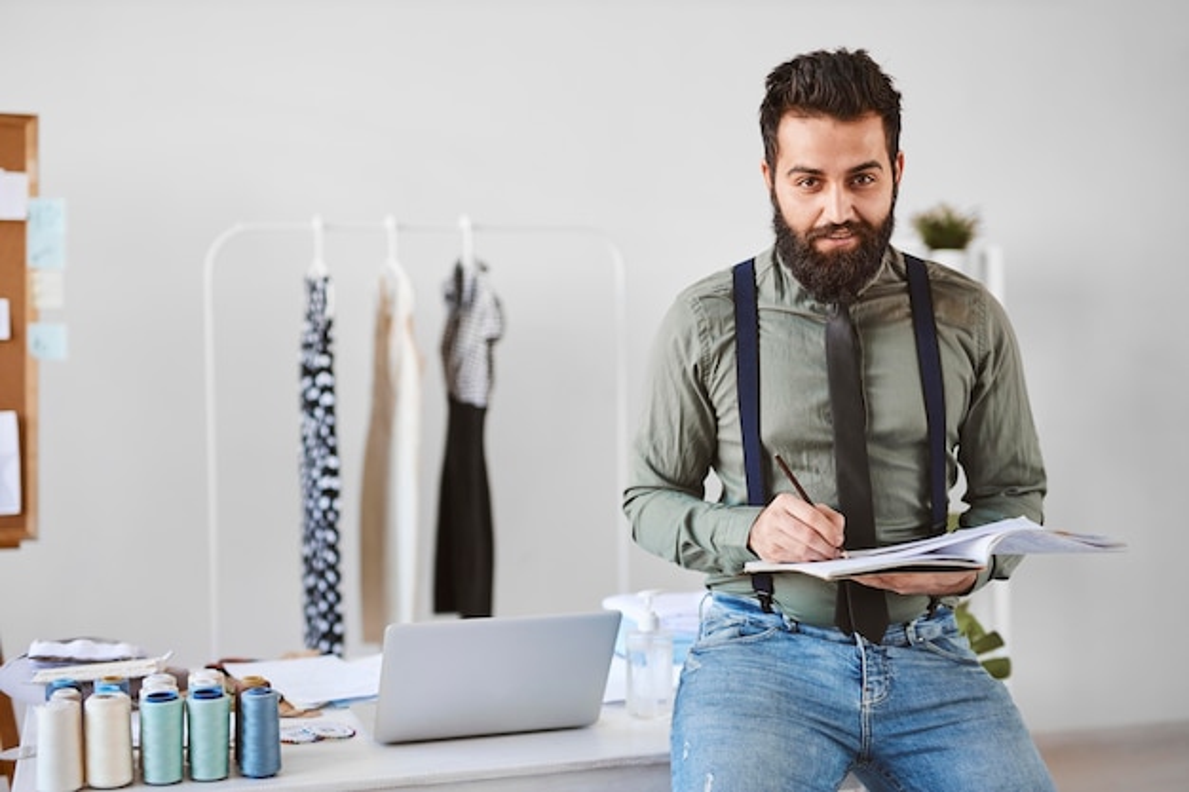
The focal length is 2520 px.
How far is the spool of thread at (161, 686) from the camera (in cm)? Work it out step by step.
Opposite edges: (139, 693), (178, 688)
Physical size ≈ 5.2 cm
Size in the image = √((178 − 139)² + (693 − 688)²) = 39 px
Depth = focal length × physical size / size in the image = 2520 × 5.2 / 39 = 336.0 cm
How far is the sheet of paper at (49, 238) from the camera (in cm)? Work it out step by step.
Opposite edges: (46, 197), (46, 270)
Physical size ≈ 12.4 cm
Size in the image = 270 − 197 = 73 px
Depth = focal length × physical size / size in the image = 2520 × 12.4 / 73 = 428.1 cm
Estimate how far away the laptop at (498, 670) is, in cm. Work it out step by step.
Opposite edges: (378, 683), (611, 667)
Physical size ≈ 31.5 cm
Size in the image = √((611 − 378)² + (683 − 667)²) = 234 px
Depth = focal length × physical size / size in the image = 2520 × 31.5 / 234 = 339.2 cm
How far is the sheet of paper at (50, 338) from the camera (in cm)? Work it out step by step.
Opposite edges: (28, 341), (68, 341)
Physical size ≈ 6.7 cm
Size in the image = 68 − 28 = 40 px
Depth = focal length × physical size / size in the image = 2520 × 6.7 / 40 = 422.1 cm
